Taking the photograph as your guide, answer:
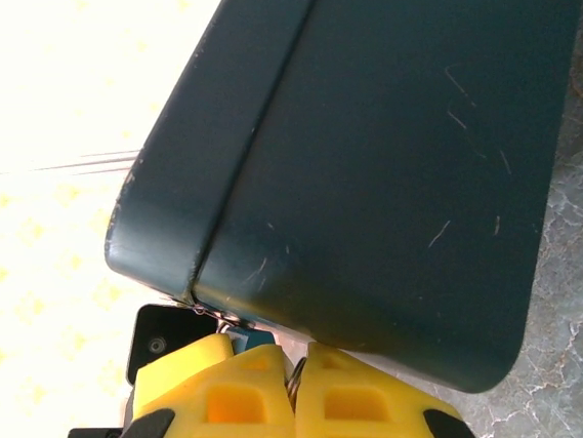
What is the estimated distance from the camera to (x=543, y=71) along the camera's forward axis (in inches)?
3.43

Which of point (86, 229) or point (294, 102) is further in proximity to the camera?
point (86, 229)

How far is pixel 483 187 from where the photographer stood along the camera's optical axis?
79 millimetres

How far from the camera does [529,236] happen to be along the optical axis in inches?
3.10

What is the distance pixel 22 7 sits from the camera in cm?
48.6

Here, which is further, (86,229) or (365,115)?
(86,229)

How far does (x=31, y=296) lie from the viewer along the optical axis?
27.65 inches

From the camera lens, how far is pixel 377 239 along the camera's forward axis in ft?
0.242

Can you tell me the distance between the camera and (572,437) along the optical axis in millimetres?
136

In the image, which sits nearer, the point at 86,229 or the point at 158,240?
the point at 158,240

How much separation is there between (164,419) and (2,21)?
62.0 cm

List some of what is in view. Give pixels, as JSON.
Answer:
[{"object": "padlock", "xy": [258, 335]}]

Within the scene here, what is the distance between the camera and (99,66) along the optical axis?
0.595 meters

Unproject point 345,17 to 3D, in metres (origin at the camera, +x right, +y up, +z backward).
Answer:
(0.011, 0.041, -0.081)

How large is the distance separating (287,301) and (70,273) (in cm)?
77.2

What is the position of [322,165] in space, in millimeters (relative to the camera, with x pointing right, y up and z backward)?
(6, 10, -75)

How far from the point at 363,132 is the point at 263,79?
0.022 m

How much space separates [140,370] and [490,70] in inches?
4.97
